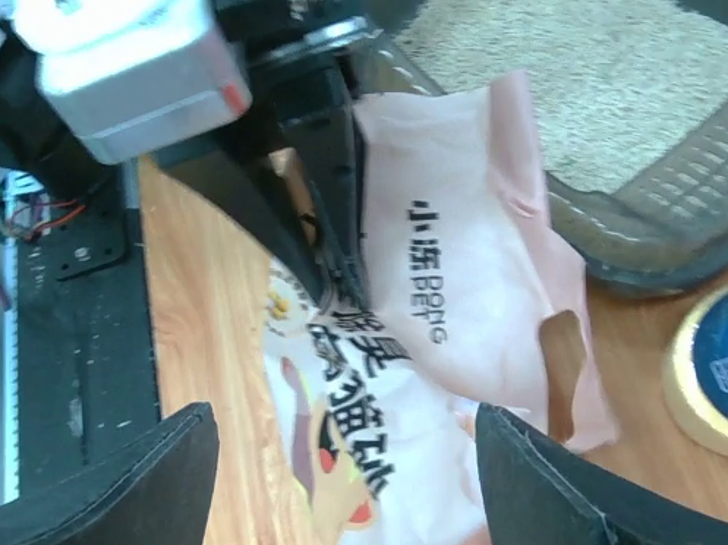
Does the litter bag at [384, 372] lie to the right of the claw here?

Yes.

Does a 1 in forward stroke of the gripper carry the fingertips past the litter bag at [384, 372]?

No.

